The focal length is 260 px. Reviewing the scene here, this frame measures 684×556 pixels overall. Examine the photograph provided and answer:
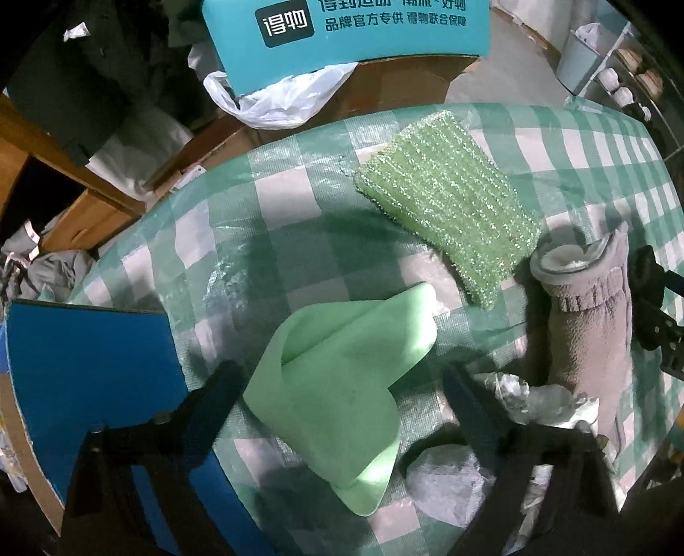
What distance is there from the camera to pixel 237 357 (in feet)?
0.41

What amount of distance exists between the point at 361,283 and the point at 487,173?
0.10m

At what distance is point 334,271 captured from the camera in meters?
0.13

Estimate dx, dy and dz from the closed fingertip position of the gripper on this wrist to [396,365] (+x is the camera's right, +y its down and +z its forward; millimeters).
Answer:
(27, 2, -13)

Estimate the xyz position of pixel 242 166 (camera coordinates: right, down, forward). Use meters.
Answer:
(-0.057, -0.072, 0.134)

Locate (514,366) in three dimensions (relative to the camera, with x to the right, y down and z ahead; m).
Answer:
(0.108, 0.049, 0.131)

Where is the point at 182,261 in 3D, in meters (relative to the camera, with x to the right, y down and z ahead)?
(-0.095, -0.016, 0.136)

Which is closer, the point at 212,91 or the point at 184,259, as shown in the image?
the point at 184,259

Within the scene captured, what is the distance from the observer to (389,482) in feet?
0.39

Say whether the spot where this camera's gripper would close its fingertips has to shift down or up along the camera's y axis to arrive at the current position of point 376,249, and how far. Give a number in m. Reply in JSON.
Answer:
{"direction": "up", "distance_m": 0.055}

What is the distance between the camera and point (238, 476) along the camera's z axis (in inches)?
4.84

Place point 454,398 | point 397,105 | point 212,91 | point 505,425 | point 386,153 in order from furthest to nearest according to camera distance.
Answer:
point 397,105 > point 212,91 > point 386,153 > point 454,398 > point 505,425

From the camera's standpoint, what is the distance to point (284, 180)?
0.441 ft

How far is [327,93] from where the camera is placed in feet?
0.76

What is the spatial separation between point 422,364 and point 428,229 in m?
0.07

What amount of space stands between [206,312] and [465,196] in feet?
0.51

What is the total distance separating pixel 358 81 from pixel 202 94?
444 mm

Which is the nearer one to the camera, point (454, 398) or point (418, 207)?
point (454, 398)

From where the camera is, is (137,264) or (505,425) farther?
(137,264)

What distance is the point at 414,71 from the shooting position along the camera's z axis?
0.25 m

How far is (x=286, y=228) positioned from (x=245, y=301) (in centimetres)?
4.4

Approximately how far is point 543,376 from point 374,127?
192 millimetres

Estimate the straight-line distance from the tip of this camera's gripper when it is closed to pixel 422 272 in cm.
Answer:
6.2

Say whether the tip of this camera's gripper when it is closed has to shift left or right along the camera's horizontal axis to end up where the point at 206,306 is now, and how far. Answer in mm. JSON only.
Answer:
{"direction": "left", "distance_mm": 74}

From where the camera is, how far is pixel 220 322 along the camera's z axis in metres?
0.13

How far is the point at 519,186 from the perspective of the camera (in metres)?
0.14

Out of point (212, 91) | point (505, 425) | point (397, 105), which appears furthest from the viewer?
point (397, 105)
